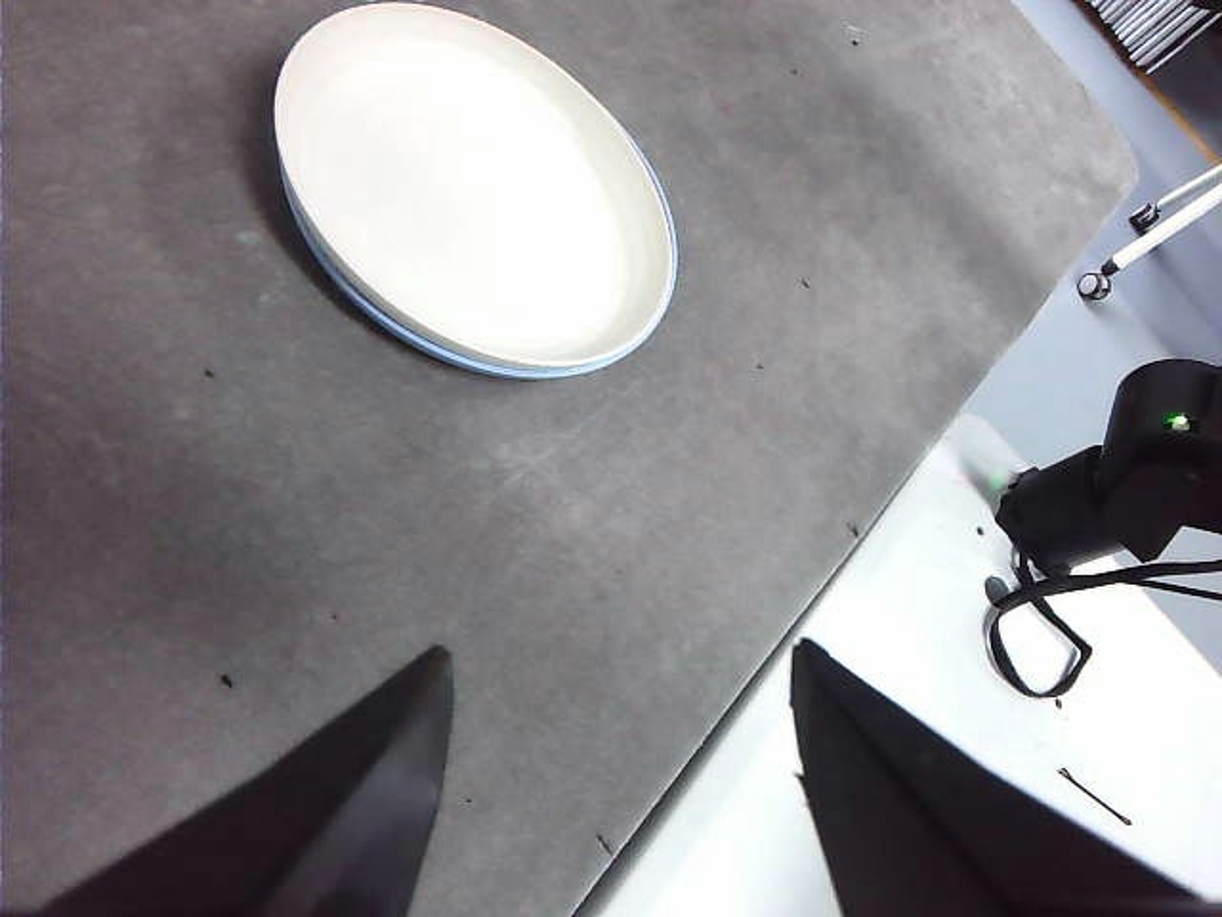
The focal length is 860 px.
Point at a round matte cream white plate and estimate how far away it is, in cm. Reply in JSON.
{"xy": [472, 199], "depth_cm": 44.2}
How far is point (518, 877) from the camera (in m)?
0.33
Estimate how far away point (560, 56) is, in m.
0.52
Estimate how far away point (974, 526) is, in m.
0.53
